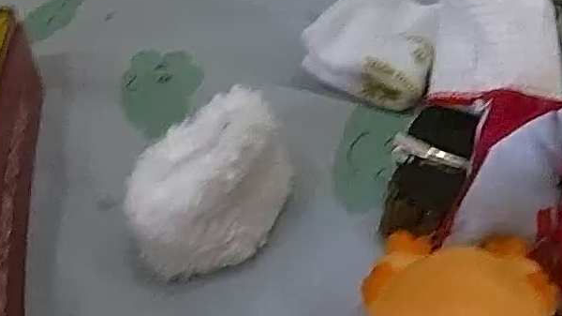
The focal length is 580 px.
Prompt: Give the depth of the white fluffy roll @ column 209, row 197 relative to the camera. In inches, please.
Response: ~7.3 in

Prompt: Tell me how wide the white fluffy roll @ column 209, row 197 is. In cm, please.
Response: ~6.4 cm

